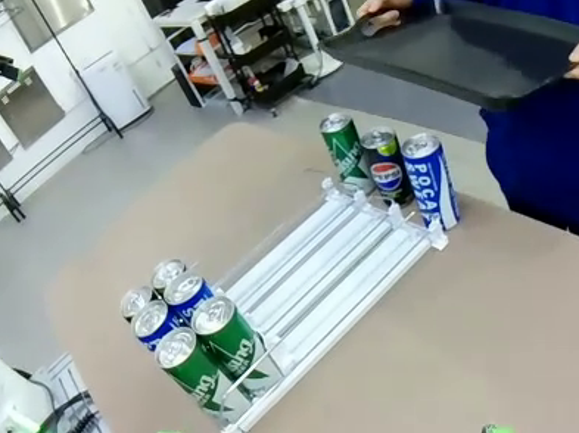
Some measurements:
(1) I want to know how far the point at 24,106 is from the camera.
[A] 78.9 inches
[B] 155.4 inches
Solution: [B] 155.4 inches
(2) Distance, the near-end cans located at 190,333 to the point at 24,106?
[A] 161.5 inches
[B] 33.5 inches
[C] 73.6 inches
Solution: [A] 161.5 inches
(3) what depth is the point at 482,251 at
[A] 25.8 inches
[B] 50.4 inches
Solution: [A] 25.8 inches
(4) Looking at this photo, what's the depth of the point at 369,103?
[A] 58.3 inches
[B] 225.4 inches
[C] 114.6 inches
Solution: [C] 114.6 inches
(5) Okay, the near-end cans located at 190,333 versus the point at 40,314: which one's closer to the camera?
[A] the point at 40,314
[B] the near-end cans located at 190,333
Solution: [B] the near-end cans located at 190,333
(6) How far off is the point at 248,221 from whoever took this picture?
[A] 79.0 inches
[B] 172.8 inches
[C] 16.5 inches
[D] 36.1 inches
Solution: [D] 36.1 inches
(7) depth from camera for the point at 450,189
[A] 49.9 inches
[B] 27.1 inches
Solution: [B] 27.1 inches
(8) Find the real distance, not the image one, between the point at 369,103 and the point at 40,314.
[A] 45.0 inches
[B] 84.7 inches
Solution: [B] 84.7 inches
